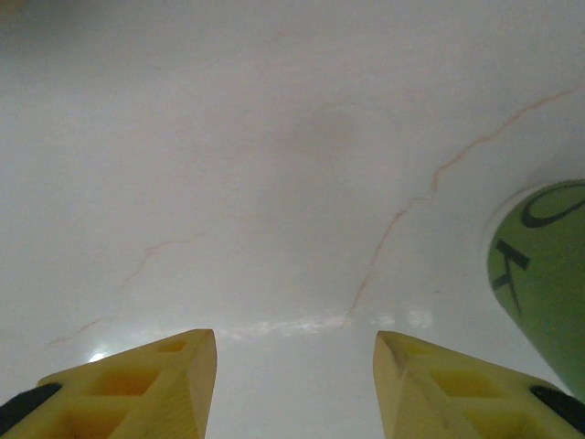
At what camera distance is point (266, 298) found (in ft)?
0.59

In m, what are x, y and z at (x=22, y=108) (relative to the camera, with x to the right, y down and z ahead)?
(-0.127, -0.053, 0.168)

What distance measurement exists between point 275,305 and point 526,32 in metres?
0.16

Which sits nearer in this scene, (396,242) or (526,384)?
(526,384)

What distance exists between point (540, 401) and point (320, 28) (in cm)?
14.6

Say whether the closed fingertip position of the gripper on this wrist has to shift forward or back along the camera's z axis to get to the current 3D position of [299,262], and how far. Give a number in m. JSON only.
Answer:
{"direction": "forward", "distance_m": 0.079}

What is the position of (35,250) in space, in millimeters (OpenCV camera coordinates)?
(-132, 16, 184)

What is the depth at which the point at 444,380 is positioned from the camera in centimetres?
7.2

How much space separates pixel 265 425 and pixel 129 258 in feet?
0.38

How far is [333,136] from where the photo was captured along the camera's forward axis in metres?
0.16

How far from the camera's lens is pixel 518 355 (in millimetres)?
174

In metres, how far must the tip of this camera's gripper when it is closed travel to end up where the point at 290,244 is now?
0.08

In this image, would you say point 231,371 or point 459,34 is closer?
point 459,34

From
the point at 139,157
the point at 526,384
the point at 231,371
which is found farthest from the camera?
the point at 231,371

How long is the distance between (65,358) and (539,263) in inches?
9.02

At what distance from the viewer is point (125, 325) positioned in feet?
0.62

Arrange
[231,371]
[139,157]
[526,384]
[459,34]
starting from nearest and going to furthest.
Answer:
[526,384] → [459,34] → [139,157] → [231,371]

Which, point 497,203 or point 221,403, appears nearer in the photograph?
point 497,203

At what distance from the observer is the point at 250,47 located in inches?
6.07

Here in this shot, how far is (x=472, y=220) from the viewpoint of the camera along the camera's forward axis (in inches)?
6.39

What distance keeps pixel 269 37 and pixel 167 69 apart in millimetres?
47

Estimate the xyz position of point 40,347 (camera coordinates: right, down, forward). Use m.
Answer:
(-0.138, 0.071, 0.197)

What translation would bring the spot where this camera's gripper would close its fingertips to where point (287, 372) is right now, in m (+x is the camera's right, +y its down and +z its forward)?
(-0.003, 0.046, 0.093)

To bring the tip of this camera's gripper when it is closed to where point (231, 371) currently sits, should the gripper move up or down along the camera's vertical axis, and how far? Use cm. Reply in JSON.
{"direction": "down", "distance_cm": 4.7}

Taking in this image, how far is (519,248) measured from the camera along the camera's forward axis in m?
0.13

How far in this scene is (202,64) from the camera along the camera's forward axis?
0.16 meters

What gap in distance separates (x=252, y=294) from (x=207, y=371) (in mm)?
92
